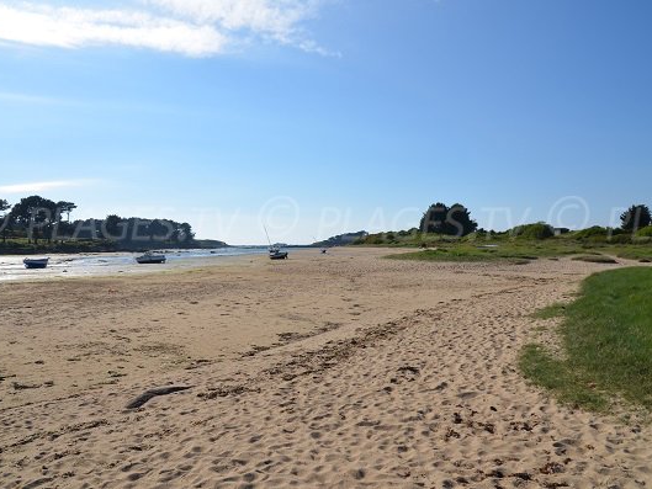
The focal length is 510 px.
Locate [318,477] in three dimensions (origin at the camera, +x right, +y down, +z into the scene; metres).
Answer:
(-0.09, 2.69, 5.83)

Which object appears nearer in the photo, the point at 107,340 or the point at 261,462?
the point at 261,462

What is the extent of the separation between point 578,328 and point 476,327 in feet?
9.65

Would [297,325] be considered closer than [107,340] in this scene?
No

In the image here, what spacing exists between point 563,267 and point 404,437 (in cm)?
4288

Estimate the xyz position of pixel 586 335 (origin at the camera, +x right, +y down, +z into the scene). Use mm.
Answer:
(6571, 2312, 12931)

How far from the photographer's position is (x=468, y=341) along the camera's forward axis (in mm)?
13671

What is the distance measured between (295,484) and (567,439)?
3.66m

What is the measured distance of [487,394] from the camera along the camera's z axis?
8.90 metres

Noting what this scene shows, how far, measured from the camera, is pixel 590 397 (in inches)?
326

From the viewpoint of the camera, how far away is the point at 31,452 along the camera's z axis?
688 cm

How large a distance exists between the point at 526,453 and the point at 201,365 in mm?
8139

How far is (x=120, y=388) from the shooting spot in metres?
10.2

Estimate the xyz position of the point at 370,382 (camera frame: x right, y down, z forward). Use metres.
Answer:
(0.87, 2.74, 10.02)

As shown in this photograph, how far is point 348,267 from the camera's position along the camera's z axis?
163 feet

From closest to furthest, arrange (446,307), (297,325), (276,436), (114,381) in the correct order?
(276,436) → (114,381) → (297,325) → (446,307)

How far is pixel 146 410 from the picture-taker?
8631 millimetres

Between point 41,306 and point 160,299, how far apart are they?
513 centimetres

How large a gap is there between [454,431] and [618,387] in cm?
350

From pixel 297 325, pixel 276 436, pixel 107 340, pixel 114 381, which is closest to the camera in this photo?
pixel 276 436

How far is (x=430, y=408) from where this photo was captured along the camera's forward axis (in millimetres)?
8244

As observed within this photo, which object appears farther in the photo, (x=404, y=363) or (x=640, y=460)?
(x=404, y=363)

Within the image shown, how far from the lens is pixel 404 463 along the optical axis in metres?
6.12
